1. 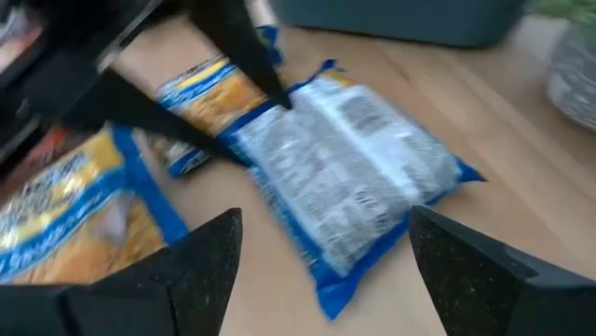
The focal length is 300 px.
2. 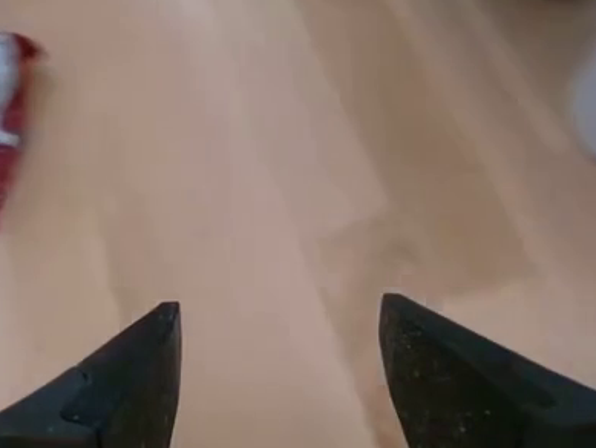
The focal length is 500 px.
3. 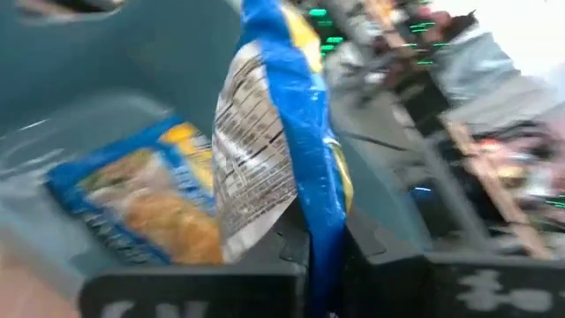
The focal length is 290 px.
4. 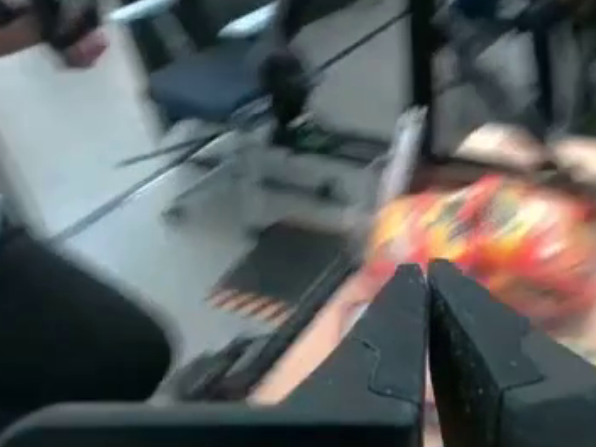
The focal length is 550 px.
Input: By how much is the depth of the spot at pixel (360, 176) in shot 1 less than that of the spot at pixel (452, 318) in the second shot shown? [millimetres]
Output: 56 mm
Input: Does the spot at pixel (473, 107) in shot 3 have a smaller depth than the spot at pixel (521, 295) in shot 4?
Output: no
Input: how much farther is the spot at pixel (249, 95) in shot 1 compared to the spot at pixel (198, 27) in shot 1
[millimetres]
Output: around 75 mm
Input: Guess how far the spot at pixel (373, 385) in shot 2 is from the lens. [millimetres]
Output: around 216 mm
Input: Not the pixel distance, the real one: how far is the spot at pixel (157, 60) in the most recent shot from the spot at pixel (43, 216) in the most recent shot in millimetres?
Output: around 849 mm
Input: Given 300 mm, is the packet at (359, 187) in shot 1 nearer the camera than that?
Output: yes
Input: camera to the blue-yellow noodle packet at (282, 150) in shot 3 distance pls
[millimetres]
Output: around 84 mm
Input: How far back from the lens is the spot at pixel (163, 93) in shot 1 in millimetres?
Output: around 261 mm
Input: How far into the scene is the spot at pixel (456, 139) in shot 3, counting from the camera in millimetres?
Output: around 2506 mm
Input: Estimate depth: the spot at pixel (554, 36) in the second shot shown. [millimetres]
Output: around 284 mm
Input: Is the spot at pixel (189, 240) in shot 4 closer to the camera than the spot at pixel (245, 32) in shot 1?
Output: no
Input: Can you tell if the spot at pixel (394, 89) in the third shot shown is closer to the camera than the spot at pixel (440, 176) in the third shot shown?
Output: no
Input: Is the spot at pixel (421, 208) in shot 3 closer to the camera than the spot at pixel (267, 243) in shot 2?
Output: no
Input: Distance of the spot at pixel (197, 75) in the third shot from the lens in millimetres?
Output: around 243 mm
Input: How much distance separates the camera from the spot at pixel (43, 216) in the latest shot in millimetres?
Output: around 2572 mm
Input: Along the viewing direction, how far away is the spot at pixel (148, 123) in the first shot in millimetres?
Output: around 124 mm
